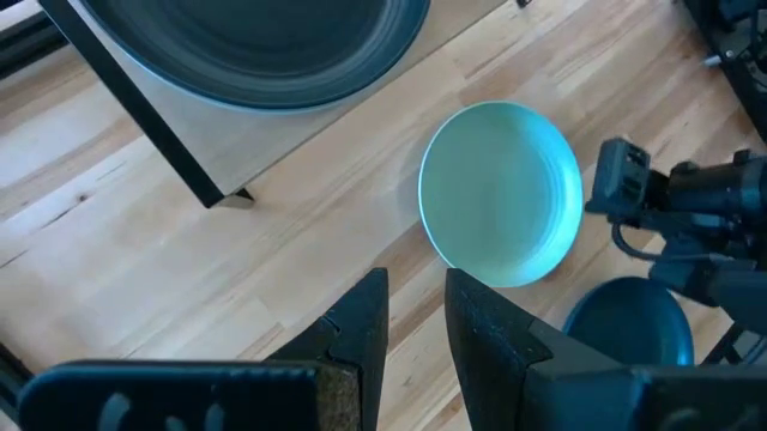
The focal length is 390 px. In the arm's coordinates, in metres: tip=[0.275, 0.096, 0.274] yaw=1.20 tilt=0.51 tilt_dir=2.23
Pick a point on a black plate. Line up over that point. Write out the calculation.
Black plate: at (265, 54)
Going straight down, the gripper lands at: (318, 261)
Gap right in the image ~ -0.048 m
Gap up in the image ~ 0.119 m
Image right, in the arm's axes = (cos(yaw), sin(yaw)) = (cos(1.20), sin(1.20)) = (0.362, 0.932)
Image up, in the arm's axes = (-sin(yaw), cos(yaw)) = (-0.932, 0.362)
Move = gap right * image right + gap up * image up = -0.048 * (0.362, 0.932) + 0.119 * (-0.932, 0.362) = (-0.128, -0.002) m
Target = tip + move = (0.275, 0.096) + (-0.128, -0.002) = (0.147, 0.094) m
Distance to move = sqrt((-0.128)**2 + (-0.002)**2) = 0.128 m
Lined up already (within 0.02 m)? 0.128 >= 0.02, so no
